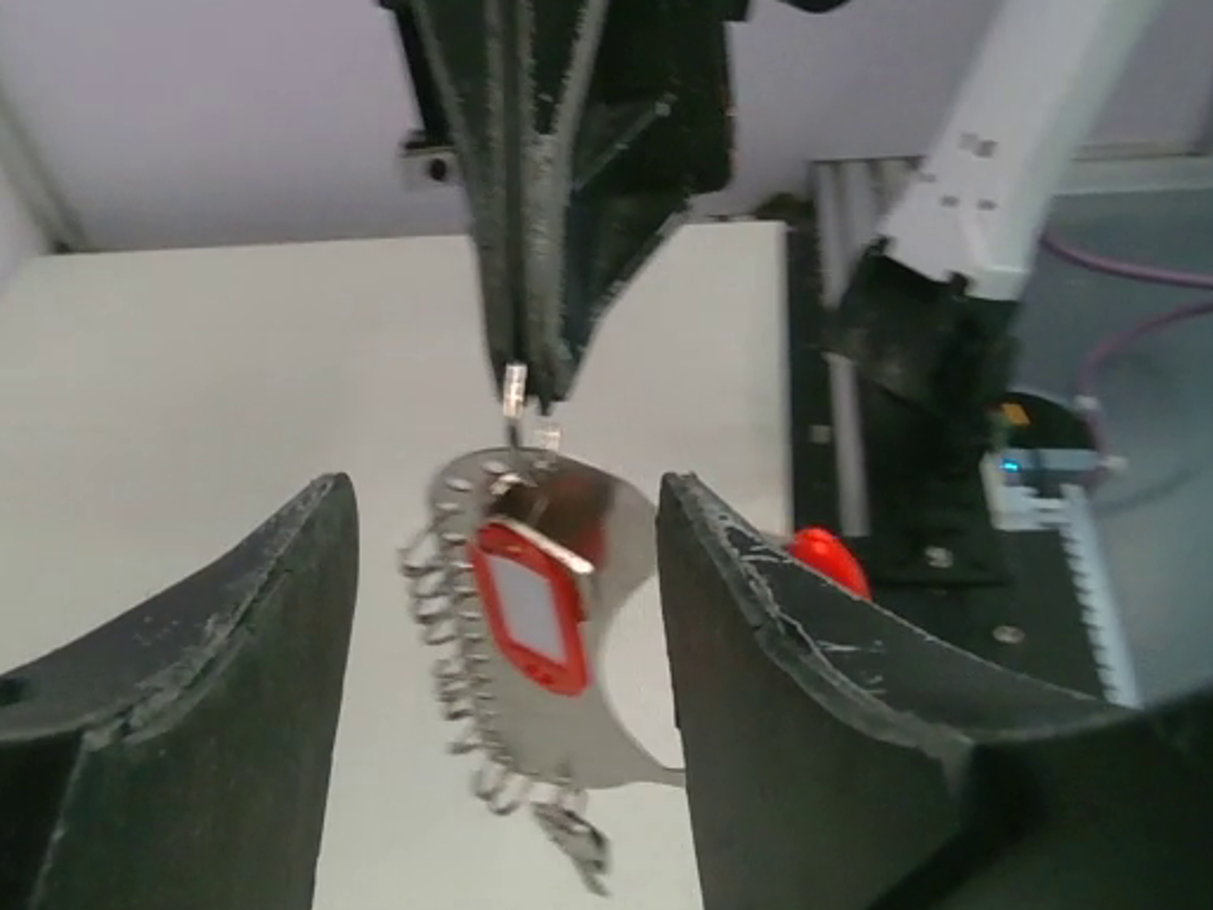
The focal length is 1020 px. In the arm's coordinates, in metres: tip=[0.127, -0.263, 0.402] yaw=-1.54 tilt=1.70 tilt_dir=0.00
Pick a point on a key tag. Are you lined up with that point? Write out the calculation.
Key tag: pixel (535, 563)
Spot straight below the gripper: (548, 622)
Gap right in the image: about -0.001 m
Gap up in the image: about 0.007 m
Image right, in the arm's axes = (cos(yaw), sin(yaw)) = (cos(-1.54), sin(-1.54)) = (0.031, -1.000)
Image up, in the arm's axes = (-sin(yaw), cos(yaw)) = (1.000, 0.031)
Move = gap right * image right + gap up * image up = -0.001 * (0.031, -1.000) + 0.007 * (1.000, 0.031) = (0.007, 0.001) m
Target = tip + move = (0.127, -0.263) + (0.007, 0.001) = (0.134, -0.262) m
Distance to move = sqrt(0.007^2 + 0.001^2) = 0.007 m
Lined up (within 0.02 m)? 0.007 < 0.02, so yes
